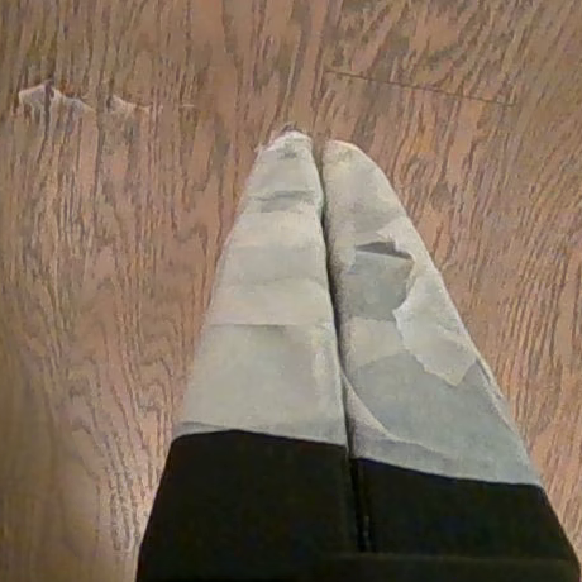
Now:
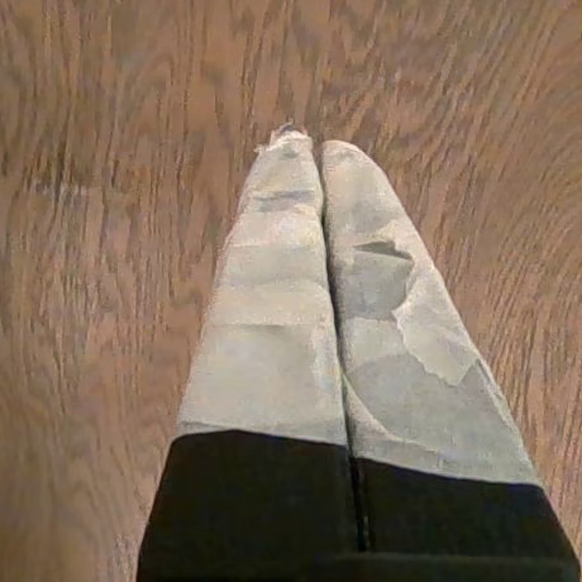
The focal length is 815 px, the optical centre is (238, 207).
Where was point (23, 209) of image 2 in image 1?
[10, 134]
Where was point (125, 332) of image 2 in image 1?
[125, 267]
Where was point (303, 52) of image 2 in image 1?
out of view
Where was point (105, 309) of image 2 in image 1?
[102, 242]
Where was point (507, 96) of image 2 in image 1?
[553, 8]
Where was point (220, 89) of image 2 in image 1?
out of view
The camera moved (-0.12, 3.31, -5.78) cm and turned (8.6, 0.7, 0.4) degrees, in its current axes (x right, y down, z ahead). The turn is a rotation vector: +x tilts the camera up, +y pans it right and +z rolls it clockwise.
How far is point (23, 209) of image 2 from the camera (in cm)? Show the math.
Match in image 1: (10, 134)
Lens distortion: small
Corrected for the turn = (10, 134) rotated by (-8.6, -0.7, -0.4) degrees = (0, 258)
Shift in y = 258 - 209 = 49 px
Pixels from centre = 258 - 207 = 51 px
Depth = (focal length * move down - pixels from centre * move ahead) / shift = (815 * 3.31 - 51 * (-5.78)) / 49 = (2697.65 - (-294.78)) / 49 = 2992.43 / 49 = 61.1 cm
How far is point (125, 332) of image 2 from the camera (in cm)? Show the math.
Match in image 1: (125, 267)
Lens distortion: small
Corrected for the turn = (125, 267) rotated by (-8.6, -0.7, -0.4) degrees = (113, 393)
Shift in y = 393 - 332 = 61 px
Pixels from centre = 393 - 207 = 186 px
Depth = (focal length * move down - pixels from centre * move ahead) / shift = (815 * 3.31 - 186 * (-5.78)) / 61 = (2697.65 - (-1075.08)) / 61 = 3772.73 / 61 = 61.8 cm
